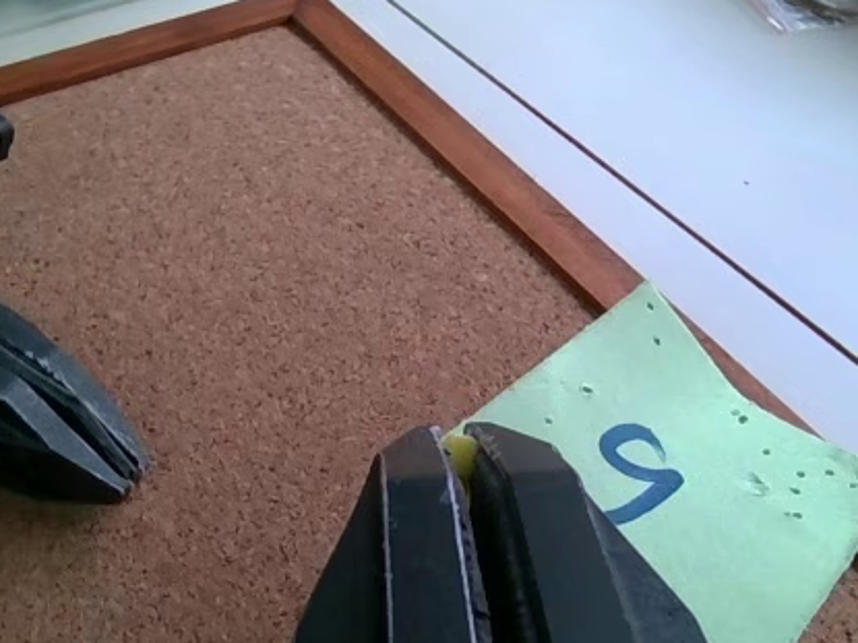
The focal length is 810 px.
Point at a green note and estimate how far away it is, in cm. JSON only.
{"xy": [749, 513], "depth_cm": 18.7}
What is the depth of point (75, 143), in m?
0.256
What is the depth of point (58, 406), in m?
0.171
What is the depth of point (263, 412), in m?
0.199
